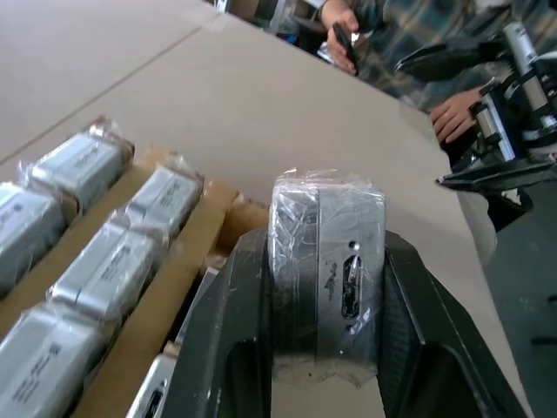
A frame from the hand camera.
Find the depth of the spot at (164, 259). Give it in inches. Somewhere near 6.3 in.
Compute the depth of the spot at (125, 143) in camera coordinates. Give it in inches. About 7.7 in.
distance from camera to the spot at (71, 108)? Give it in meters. Close to 0.260 m.
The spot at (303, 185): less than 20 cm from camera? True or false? True
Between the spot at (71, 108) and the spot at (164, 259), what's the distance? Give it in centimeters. roughly 17.6 cm
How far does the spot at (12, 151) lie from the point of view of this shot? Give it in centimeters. Approximately 21.3 cm.
